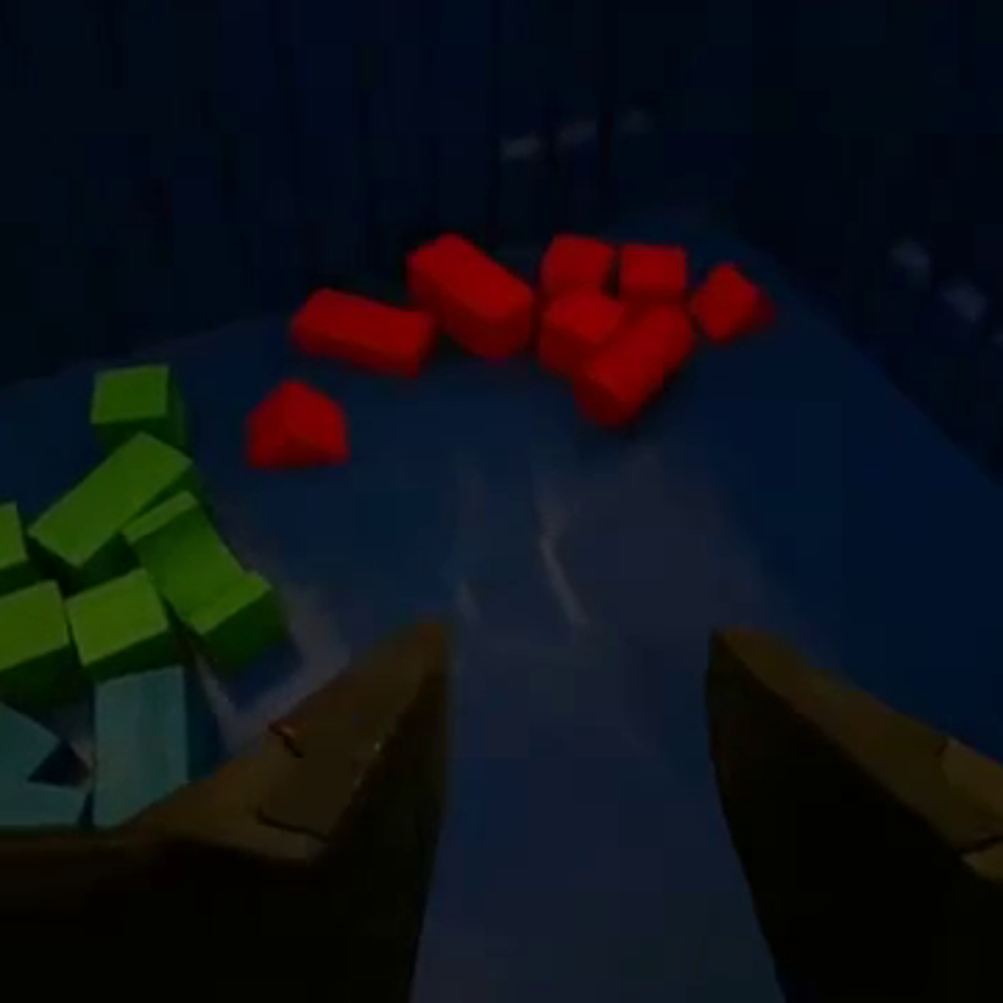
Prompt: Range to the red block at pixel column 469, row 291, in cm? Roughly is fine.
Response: Approx. 42 centimeters.

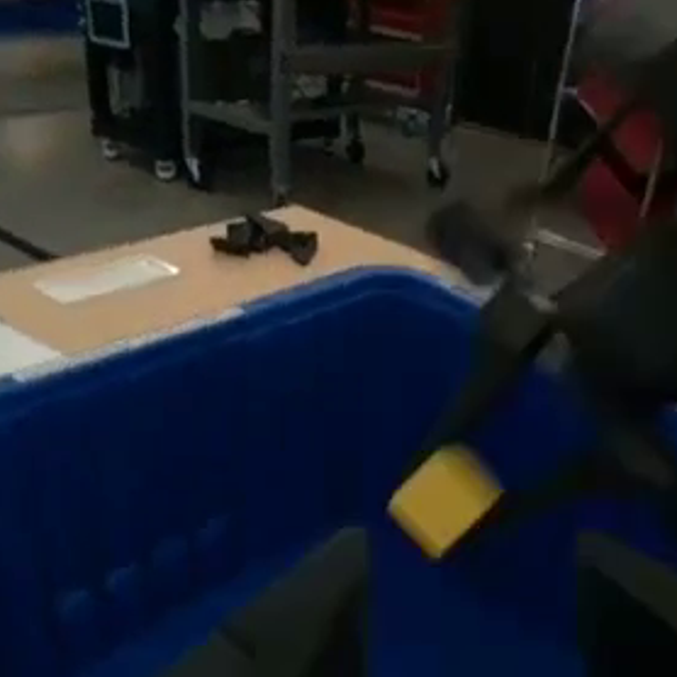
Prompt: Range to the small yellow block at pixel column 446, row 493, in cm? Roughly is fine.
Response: Approx. 33 centimeters.

